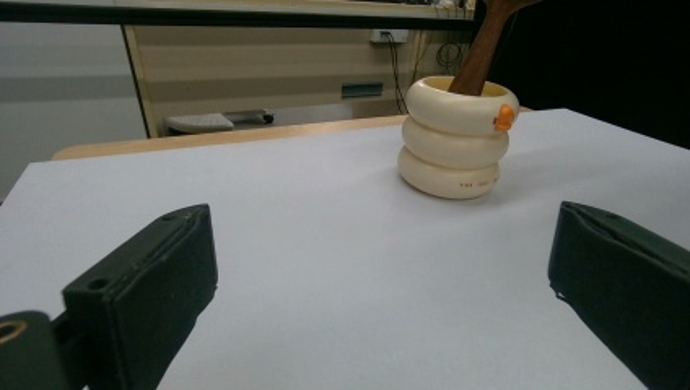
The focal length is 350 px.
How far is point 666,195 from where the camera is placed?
0.371 metres

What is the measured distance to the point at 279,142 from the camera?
0.432m

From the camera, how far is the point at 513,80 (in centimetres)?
123.8

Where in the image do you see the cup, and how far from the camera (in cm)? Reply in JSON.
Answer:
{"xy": [454, 137], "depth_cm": 30.4}

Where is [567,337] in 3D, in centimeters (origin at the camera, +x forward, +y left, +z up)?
(20.5, -13.1, -8.4)

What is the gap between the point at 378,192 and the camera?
0.341 metres

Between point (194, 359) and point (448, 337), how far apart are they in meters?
0.138

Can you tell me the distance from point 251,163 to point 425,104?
0.621ft

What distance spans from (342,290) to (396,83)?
5.156 ft

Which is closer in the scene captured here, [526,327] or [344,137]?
[526,327]

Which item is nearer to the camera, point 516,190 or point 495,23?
point 495,23

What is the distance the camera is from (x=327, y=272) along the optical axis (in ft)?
0.791

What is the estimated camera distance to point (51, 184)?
313 mm

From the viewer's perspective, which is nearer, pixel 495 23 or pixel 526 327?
pixel 526 327

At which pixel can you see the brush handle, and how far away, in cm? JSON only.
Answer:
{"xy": [484, 54], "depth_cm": 31.3}

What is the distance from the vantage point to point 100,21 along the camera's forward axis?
0.857 metres

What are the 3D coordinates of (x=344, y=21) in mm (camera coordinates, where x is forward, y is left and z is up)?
(1132, -1, 556)

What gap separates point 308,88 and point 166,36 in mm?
564

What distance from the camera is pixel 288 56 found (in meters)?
1.411
